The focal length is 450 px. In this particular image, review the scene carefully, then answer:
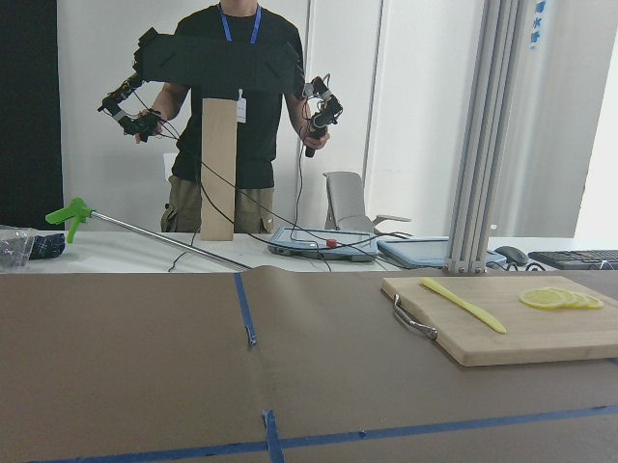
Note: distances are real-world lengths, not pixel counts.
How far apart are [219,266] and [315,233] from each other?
35.7 cm

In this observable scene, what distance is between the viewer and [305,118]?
1463 millimetres

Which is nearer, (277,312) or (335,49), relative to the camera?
(277,312)

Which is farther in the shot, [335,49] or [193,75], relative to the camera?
[335,49]

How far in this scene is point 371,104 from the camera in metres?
2.64

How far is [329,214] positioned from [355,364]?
1.79m

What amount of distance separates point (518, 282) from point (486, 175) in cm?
18.0

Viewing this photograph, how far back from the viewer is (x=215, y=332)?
20.13 inches

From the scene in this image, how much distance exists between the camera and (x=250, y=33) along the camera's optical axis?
172.1cm

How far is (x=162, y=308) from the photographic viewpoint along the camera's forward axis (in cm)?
56.7

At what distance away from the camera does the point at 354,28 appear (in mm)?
2527

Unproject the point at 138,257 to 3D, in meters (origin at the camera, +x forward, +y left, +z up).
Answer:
(1.098, 0.418, -0.056)

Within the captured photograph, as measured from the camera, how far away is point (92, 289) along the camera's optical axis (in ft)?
2.00

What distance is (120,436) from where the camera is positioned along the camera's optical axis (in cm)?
33.4

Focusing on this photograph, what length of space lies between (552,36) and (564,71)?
20.1cm

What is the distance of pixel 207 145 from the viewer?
1.23 metres

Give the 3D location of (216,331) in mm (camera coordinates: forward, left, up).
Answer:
(514, 106, -112)

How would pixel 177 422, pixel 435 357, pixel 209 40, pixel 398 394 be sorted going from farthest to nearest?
pixel 209 40
pixel 435 357
pixel 398 394
pixel 177 422

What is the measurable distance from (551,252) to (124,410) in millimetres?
1350

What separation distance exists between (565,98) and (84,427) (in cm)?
274.4

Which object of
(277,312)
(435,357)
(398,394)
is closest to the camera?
(398,394)

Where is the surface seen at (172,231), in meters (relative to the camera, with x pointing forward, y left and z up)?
(1.642, 0.501, 0.011)
